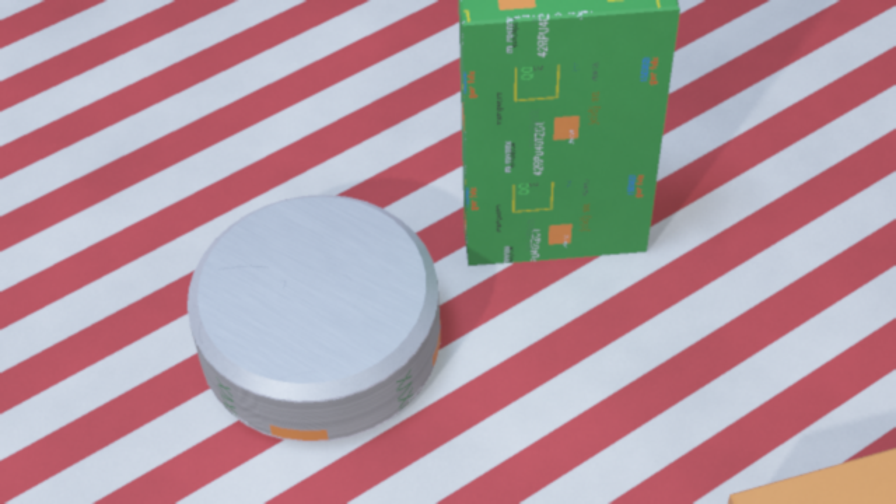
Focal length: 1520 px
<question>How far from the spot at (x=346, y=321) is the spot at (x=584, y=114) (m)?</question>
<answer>0.10</answer>
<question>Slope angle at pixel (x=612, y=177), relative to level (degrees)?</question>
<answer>90</answer>
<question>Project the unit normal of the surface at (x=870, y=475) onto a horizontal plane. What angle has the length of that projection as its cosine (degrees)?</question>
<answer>90</answer>
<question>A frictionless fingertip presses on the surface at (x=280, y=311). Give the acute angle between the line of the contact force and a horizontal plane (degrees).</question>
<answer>90</answer>
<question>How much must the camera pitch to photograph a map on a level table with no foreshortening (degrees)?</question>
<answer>37</answer>
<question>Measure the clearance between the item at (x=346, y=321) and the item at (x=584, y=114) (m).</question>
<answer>0.02</answer>
